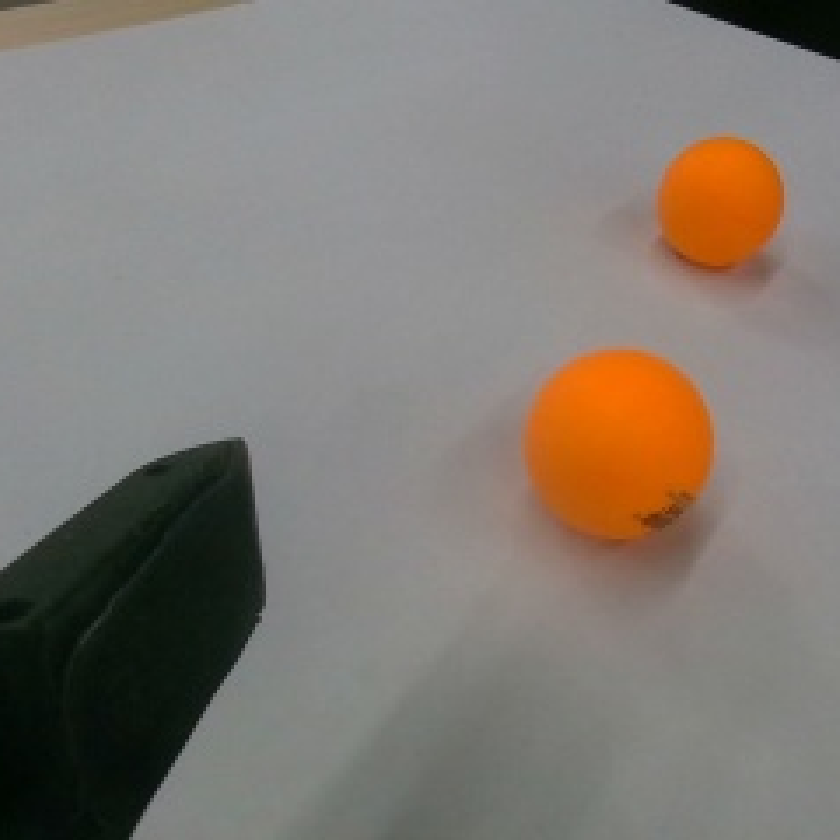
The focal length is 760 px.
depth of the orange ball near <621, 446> 0.145m.
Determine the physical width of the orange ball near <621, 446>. 0.037m.
